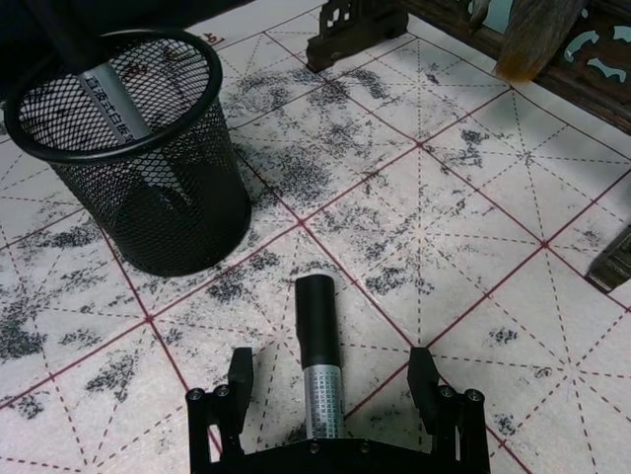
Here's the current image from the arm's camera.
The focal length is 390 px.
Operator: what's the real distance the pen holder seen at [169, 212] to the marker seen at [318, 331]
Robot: Best guess: 8.8 cm.
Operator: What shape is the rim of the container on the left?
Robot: The rim is round.
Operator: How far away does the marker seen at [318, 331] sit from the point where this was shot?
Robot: 18.0 cm from the camera.
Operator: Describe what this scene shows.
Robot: A black gripper is above a pale surface printed with red lines and scattered with dark smudges, and a black and grey marker lies between its jaws. A black mesh holder with a similar marker in it stands at the upper left. Part of a dark carved stand with a brush tip hanging by it is at the upper right.
